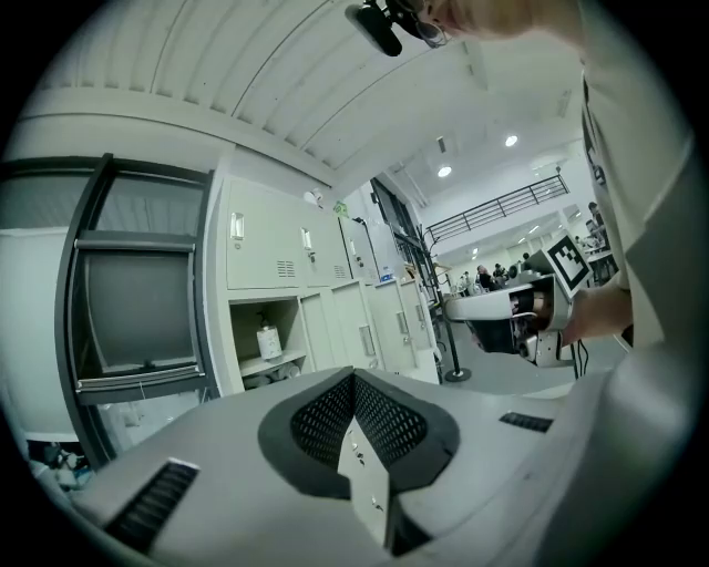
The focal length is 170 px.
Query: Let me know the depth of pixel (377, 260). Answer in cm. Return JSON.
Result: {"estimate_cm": 113.7}
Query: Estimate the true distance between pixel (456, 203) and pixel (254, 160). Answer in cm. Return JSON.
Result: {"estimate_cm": 649.2}
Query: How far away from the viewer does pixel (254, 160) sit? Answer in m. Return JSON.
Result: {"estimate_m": 1.098}
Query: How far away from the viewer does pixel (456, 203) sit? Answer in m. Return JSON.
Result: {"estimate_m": 5.260}
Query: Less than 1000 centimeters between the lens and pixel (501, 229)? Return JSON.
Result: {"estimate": true}
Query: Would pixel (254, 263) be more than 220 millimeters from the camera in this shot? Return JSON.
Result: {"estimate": true}
